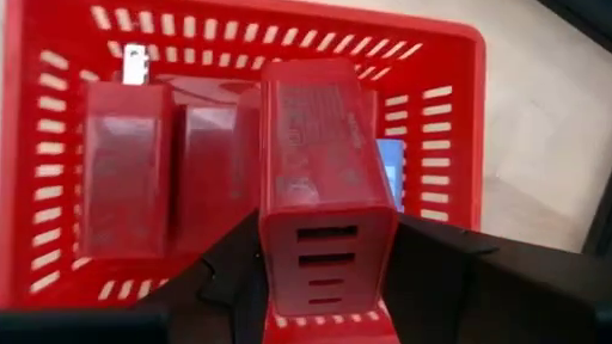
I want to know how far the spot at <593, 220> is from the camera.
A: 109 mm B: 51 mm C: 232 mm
C
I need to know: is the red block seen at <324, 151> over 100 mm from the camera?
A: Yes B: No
B
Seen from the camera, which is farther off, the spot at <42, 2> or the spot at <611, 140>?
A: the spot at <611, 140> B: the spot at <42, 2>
A
